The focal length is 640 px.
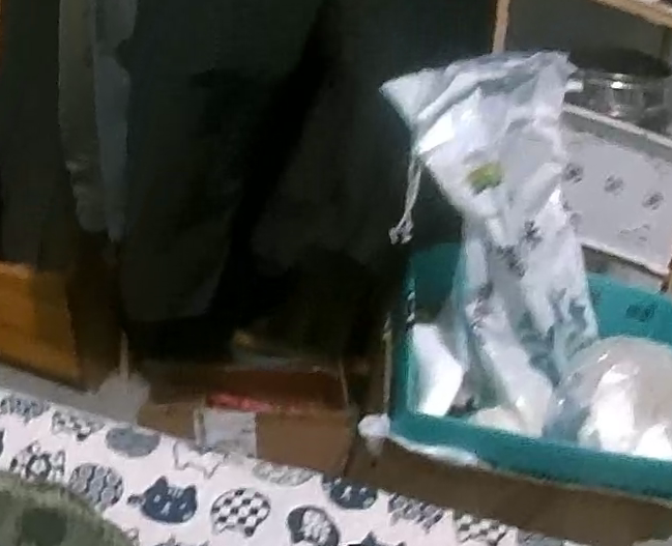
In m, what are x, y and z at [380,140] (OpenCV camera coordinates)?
(0.045, -0.124, 0.594)

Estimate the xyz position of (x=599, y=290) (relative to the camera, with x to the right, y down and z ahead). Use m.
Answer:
(0.320, 0.008, 0.728)

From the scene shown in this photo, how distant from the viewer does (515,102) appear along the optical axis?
58.6cm

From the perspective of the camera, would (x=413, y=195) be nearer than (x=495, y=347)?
Yes

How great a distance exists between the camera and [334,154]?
2.088 ft

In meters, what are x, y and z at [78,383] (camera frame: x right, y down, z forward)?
(-0.400, 0.169, 0.928)

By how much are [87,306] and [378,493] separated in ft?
2.031

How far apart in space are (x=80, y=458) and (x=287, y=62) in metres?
0.372

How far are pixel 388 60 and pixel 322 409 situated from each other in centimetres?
44.3

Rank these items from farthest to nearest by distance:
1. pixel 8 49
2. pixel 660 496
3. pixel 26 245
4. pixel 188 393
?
pixel 188 393
pixel 26 245
pixel 8 49
pixel 660 496

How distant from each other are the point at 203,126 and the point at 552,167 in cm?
34.8

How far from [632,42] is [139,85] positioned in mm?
773

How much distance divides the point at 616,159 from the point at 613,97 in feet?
0.442

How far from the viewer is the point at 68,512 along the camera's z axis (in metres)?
0.372

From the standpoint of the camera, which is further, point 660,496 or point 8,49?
point 8,49

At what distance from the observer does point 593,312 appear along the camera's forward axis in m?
0.731

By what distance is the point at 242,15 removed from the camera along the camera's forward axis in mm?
513

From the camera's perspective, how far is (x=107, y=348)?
952 millimetres

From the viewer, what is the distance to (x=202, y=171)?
0.572m

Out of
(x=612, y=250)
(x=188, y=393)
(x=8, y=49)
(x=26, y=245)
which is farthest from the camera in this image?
(x=188, y=393)

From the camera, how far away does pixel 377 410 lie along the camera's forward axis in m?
0.630

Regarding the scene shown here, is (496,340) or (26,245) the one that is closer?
(496,340)

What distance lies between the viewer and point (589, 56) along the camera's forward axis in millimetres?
827
